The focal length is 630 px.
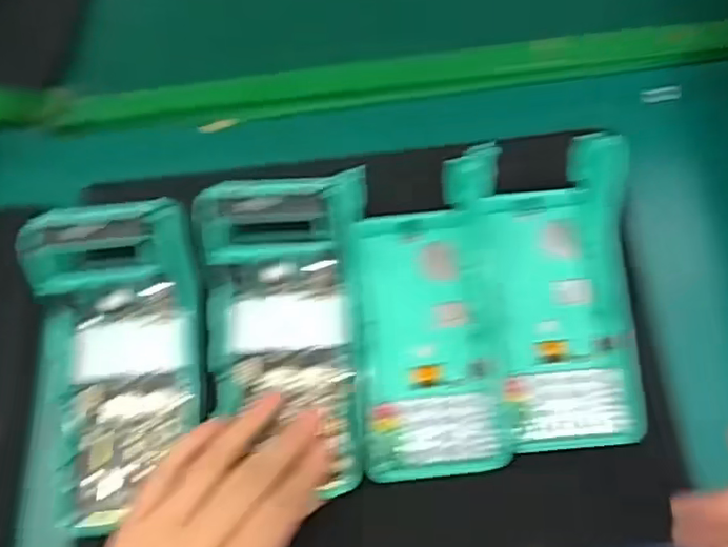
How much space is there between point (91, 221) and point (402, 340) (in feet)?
0.61

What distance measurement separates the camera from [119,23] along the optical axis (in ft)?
1.56

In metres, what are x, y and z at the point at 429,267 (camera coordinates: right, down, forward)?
(0.040, -0.004, 0.385)

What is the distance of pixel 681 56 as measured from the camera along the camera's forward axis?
414 millimetres

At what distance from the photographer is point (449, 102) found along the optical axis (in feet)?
1.56

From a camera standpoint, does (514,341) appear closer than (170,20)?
Yes

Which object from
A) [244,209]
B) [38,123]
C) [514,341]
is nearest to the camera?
[244,209]

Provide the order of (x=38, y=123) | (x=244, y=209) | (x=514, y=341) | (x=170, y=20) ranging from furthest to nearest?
1. (x=170, y=20)
2. (x=38, y=123)
3. (x=514, y=341)
4. (x=244, y=209)

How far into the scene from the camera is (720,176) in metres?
0.42

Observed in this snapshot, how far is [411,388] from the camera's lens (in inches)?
14.34

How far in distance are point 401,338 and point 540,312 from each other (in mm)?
83

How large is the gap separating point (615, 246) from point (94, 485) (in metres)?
0.32

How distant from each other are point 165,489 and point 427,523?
299mm

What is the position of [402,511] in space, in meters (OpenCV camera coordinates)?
(0.033, 0.206, 0.548)

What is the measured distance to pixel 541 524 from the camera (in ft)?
1.75

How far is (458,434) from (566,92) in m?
0.26

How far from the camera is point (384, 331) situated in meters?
0.37

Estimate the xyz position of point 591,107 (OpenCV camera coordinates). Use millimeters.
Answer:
(162, -118, 451)

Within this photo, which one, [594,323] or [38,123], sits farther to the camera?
[38,123]

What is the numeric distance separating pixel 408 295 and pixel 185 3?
0.31 metres

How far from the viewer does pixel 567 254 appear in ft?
1.24

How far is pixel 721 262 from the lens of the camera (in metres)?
0.43

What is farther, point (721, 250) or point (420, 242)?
point (721, 250)
